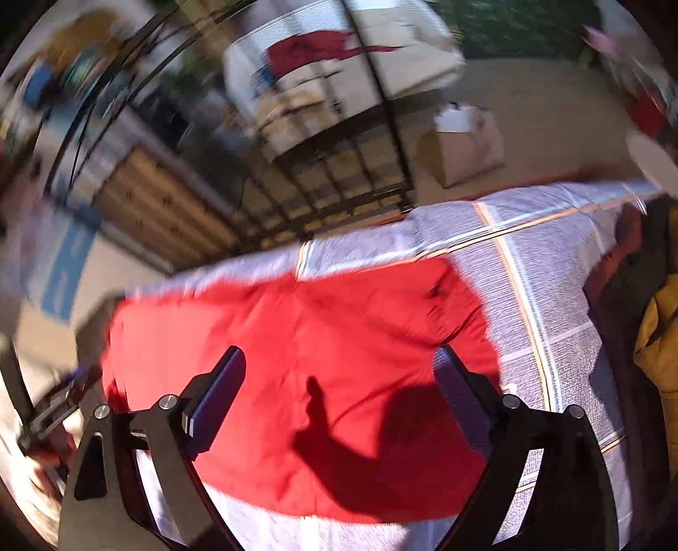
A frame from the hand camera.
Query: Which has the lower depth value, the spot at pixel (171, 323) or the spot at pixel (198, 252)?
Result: The spot at pixel (171, 323).
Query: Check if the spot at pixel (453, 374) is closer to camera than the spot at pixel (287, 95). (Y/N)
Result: Y.
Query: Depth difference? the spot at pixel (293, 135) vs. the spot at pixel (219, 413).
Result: 94.5 centimetres.
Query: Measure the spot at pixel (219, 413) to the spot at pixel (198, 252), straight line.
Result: 112.0 centimetres.
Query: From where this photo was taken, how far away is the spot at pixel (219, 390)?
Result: 8.6 centimetres.
